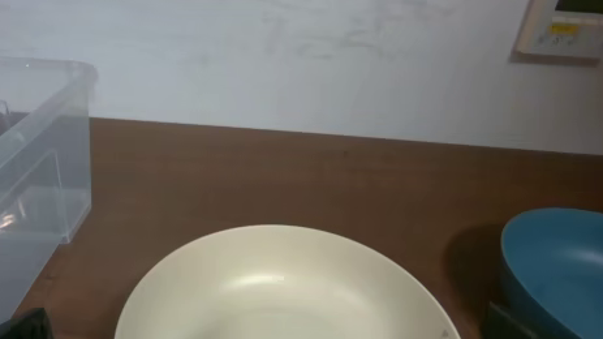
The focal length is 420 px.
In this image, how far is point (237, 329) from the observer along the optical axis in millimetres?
297

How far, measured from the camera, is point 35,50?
1.799 feet

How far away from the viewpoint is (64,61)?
0.366 meters

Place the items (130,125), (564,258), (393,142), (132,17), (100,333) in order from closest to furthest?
(100,333) → (564,258) → (132,17) → (130,125) → (393,142)

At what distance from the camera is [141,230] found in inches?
15.18

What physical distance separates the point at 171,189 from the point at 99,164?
10.5 cm

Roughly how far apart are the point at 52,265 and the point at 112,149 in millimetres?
221

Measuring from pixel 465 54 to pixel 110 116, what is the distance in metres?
0.513

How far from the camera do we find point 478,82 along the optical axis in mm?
627

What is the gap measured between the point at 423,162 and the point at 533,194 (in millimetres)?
133

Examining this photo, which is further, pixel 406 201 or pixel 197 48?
pixel 197 48

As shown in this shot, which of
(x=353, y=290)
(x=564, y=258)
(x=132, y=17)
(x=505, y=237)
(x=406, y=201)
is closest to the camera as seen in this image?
(x=353, y=290)

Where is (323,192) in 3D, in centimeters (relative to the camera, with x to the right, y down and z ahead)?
(2.4, 2.6, 49.1)

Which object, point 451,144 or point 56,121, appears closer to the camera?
point 56,121

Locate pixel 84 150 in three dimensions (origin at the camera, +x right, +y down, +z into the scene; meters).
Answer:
(-0.194, -0.017, 0.359)

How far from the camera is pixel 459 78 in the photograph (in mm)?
622

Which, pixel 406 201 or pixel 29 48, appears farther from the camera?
pixel 29 48

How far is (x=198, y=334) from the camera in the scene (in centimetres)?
29.0

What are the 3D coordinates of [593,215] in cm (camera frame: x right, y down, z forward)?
(27.1, 4.4, 42.2)

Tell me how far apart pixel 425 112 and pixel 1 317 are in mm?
569

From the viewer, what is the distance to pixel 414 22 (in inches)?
22.85

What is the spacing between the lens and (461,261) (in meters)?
0.411

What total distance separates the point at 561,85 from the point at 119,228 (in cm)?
62.0
